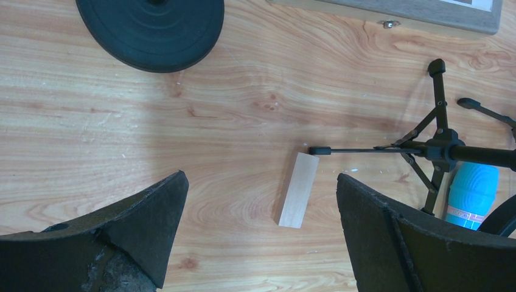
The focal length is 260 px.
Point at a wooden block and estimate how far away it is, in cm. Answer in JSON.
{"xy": [294, 197], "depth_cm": 26.1}
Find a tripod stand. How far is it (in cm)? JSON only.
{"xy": [445, 150], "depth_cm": 24.0}
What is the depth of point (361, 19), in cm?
27.6
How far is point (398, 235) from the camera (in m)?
0.082
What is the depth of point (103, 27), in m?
0.191
